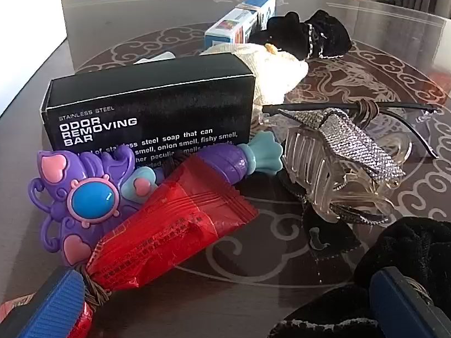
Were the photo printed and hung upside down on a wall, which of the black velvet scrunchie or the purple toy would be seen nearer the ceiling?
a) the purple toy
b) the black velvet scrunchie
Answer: b) the black velvet scrunchie
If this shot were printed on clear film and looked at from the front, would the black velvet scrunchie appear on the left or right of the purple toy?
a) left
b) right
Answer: b) right
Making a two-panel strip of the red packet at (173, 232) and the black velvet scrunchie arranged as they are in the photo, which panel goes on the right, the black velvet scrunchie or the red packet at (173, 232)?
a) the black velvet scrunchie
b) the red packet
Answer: a) the black velvet scrunchie
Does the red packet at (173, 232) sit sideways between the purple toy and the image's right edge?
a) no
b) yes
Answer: b) yes
